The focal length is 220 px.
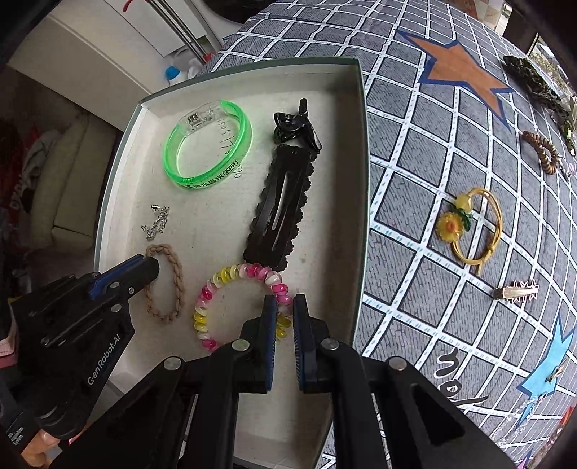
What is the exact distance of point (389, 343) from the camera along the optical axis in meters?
0.120

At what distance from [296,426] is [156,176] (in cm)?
24.2

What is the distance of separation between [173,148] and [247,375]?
0.182 metres

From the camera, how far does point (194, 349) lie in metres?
0.148

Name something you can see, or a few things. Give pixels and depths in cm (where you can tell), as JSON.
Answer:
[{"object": "yellow flower hair tie", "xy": [469, 224]}, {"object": "shallow white tray", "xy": [346, 152], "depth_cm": 13.3}, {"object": "brown coil tie", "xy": [543, 152]}, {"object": "dark scrunchie", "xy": [530, 78]}, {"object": "black snap clip", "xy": [281, 213], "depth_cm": 13.5}, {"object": "green bangle", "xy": [206, 144]}]

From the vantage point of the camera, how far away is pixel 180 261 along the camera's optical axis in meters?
0.156

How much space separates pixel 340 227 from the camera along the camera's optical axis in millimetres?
131

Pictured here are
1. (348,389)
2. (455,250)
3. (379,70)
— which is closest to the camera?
(348,389)

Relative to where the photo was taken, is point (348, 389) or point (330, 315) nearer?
point (348, 389)

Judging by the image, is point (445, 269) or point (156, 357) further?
point (156, 357)

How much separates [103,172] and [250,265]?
128.1cm

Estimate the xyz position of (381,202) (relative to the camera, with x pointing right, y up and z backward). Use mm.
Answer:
(64, 28, -131)

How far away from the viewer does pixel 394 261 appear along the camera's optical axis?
0.125 meters

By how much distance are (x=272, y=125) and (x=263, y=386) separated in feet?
0.533

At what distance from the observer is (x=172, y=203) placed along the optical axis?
164 mm

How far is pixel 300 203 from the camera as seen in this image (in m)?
0.135

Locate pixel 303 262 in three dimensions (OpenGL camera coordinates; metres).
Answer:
(0.013, -0.010, -0.134)

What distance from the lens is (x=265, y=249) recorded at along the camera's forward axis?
0.135m
